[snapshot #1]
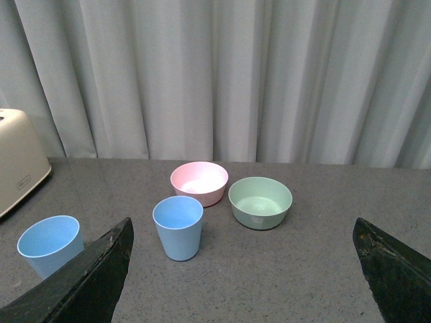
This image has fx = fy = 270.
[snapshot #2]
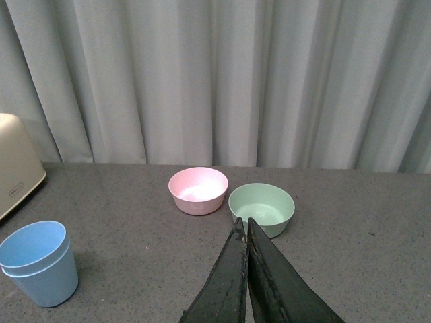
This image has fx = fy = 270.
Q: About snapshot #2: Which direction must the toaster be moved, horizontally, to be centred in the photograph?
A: right
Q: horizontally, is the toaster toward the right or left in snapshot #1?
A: left
